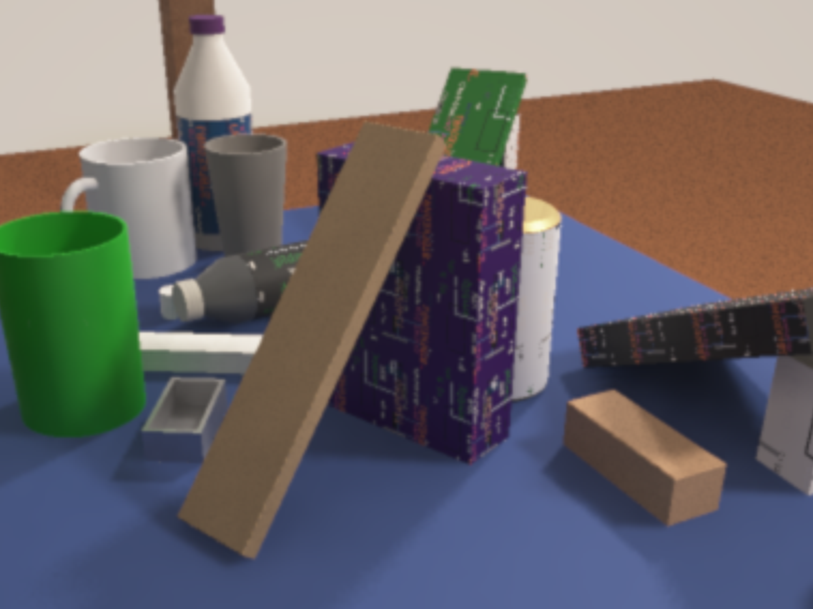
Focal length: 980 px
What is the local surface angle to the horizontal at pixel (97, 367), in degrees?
89
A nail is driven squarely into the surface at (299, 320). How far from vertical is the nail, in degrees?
49
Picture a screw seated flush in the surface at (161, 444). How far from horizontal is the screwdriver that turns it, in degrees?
0
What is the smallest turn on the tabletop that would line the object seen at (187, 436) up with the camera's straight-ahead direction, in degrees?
2
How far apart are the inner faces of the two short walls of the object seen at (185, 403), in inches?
2.4
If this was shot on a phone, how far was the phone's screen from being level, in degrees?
67
